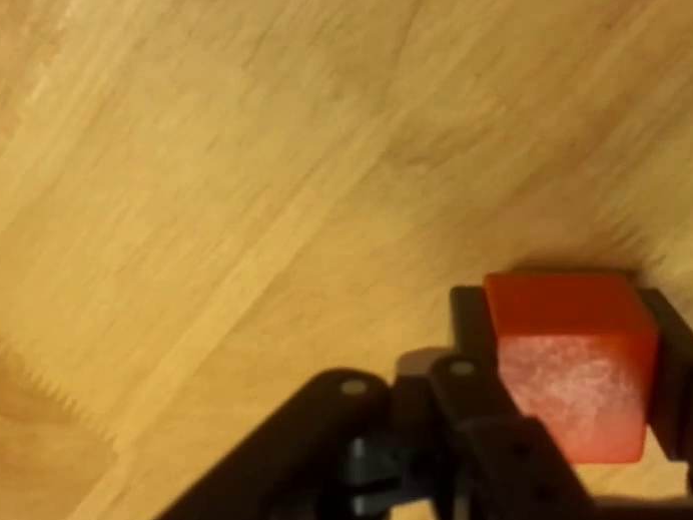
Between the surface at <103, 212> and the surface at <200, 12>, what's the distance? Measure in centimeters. 6.3
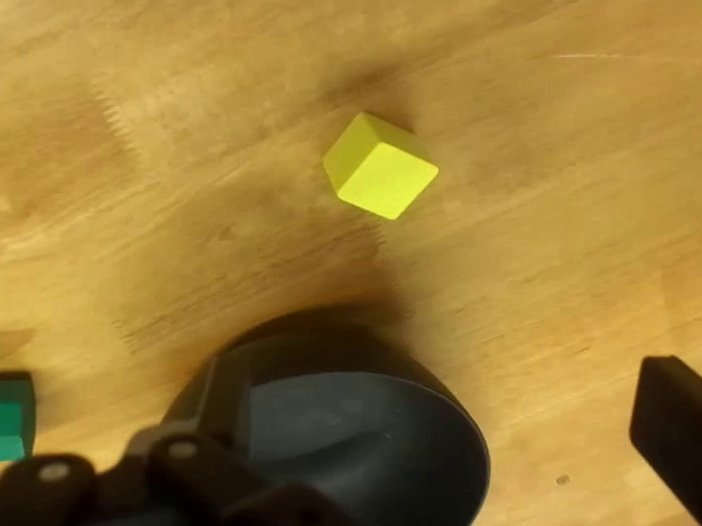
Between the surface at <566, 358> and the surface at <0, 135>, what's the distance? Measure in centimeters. 31.3
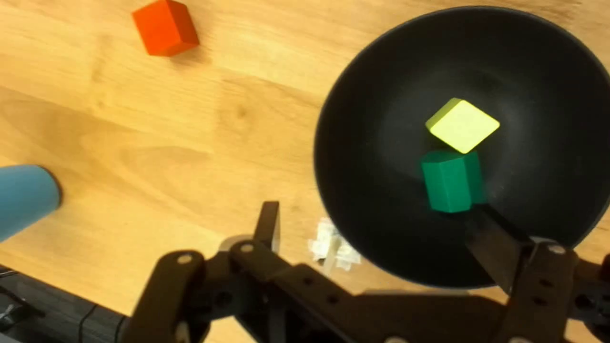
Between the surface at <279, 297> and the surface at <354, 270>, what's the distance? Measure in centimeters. 24.0
